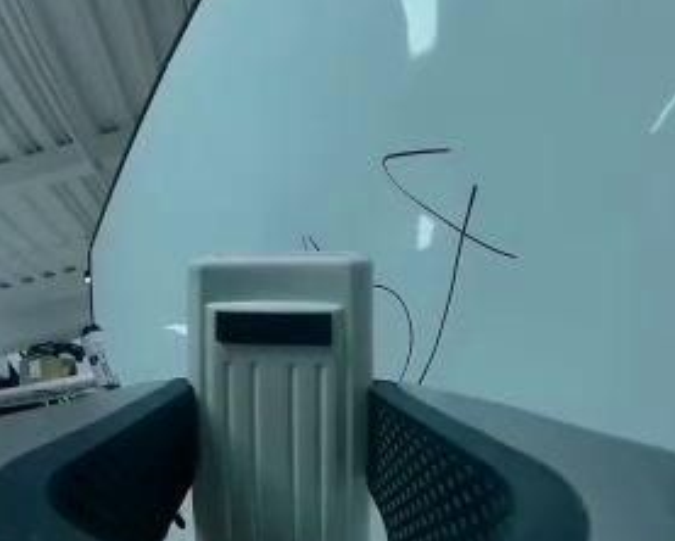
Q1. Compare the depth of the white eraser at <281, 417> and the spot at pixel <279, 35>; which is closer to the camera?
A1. the white eraser at <281, 417>

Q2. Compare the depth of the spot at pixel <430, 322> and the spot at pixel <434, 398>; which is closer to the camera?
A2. the spot at pixel <434, 398>

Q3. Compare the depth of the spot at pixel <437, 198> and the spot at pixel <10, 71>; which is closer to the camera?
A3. the spot at pixel <437, 198>

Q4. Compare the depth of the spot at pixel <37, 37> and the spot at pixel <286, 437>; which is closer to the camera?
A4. the spot at pixel <286, 437>

